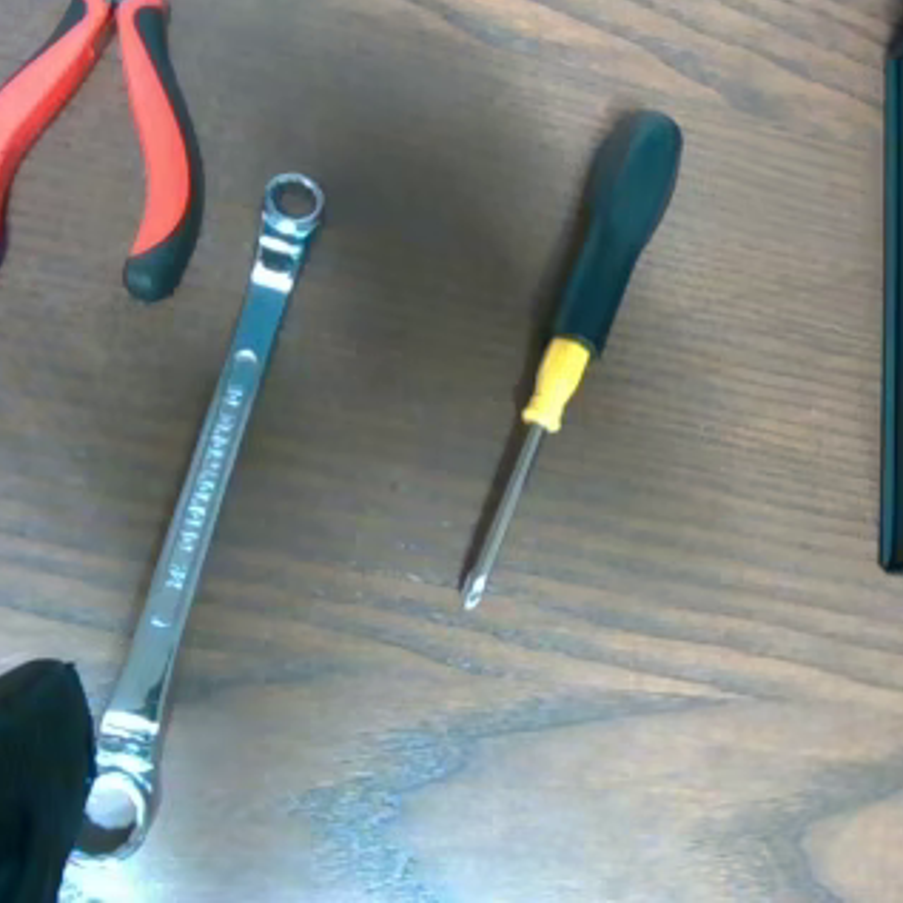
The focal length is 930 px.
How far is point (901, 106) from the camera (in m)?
0.310
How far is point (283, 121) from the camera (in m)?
0.253
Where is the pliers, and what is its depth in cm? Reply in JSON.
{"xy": [4, 132], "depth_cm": 22.1}
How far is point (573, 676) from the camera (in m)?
0.241
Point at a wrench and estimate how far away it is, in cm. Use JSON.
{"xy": [123, 793], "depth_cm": 20.4}
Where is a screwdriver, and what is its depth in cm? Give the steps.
Pixel: (636, 160)
Endpoints: (463, 601), (658, 114)
Span in pixels = √((658 − 463)² + (601 − 114)²) = 525 px
Real span ≈ 14.6 cm
Distance = focal length × real span ÷ span in pixels = 930 × 14.6 ÷ 525 = 25.9 cm
